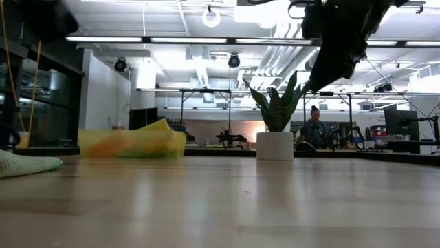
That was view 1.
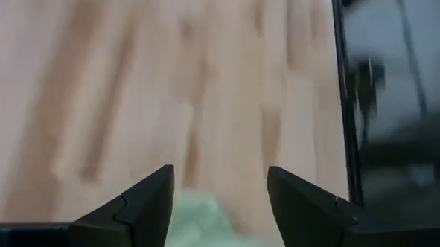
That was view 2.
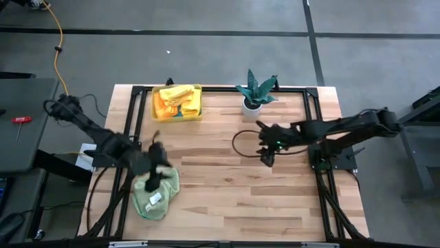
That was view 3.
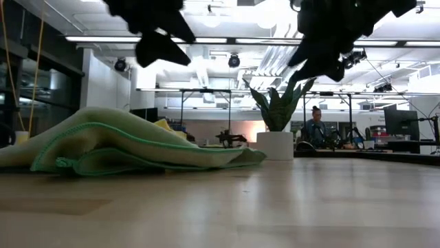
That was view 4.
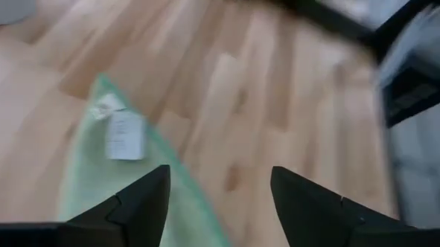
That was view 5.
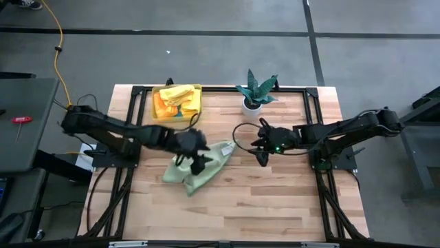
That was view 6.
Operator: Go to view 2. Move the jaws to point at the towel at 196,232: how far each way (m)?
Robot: That's 0.019 m to the left and 0.139 m down.
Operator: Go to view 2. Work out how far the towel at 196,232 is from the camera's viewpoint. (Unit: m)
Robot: 0.271 m, roughly.
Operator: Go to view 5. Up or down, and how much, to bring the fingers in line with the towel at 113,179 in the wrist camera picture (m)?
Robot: 0.077 m down in the tool frame.
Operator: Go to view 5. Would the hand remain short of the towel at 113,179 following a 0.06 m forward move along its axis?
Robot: yes
